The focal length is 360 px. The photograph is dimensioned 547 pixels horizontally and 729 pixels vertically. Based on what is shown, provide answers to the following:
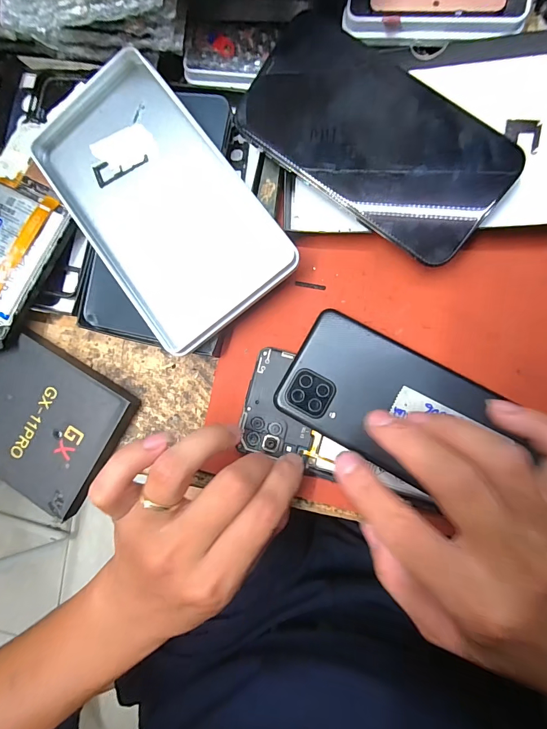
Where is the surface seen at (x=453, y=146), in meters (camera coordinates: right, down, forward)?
(0.100, -0.121, 0.198)

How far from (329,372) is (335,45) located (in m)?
0.189

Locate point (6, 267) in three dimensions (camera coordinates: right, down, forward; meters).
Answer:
(-0.186, -0.068, 0.248)

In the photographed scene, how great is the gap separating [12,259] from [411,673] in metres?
0.429

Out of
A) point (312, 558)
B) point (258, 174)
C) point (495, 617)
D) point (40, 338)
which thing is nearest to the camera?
point (495, 617)

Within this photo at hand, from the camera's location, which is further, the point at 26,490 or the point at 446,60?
the point at 26,490

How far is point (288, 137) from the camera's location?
0.702ft

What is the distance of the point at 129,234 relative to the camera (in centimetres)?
24.4

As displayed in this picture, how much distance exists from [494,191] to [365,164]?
7.2cm

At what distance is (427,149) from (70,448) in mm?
293

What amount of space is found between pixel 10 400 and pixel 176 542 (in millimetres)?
170

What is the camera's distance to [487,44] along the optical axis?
0.682 ft

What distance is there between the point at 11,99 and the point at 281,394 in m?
0.301

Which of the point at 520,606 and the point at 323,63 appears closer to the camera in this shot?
the point at 520,606

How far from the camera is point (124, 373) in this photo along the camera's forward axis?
0.261 metres

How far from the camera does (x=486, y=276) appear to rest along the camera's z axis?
0.230 meters

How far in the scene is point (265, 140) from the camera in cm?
21.7

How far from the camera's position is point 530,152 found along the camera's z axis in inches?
8.34

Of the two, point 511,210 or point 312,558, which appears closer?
point 511,210

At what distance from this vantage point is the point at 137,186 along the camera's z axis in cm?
24.3

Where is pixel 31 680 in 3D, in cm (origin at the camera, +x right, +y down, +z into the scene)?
(-14.2, 18.5, 20.9)

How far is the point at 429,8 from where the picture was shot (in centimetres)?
19.6

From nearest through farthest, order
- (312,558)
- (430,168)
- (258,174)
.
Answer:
(430,168) → (258,174) → (312,558)
